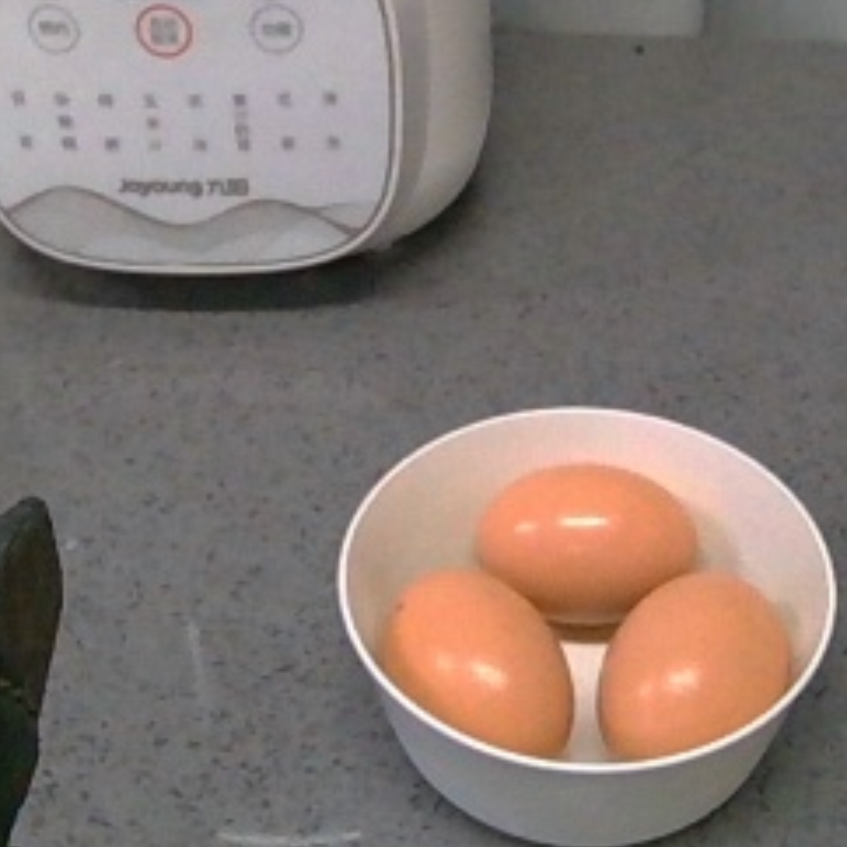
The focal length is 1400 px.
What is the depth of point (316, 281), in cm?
53.4
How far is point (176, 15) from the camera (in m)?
0.446
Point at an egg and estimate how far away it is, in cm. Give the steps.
Location: (467, 645)
Endpoints: (394, 613), (572, 702)
Apparent size = √((572 - 394)² + (702 - 613)²) = 199 px
Physical size ≈ 4.7 cm
Depth = focal length × physical size / apparent size = 1400 × 4.7 / 199 = 33.1 cm
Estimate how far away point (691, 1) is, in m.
0.733
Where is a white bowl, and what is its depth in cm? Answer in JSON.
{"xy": [582, 799], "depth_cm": 30.1}
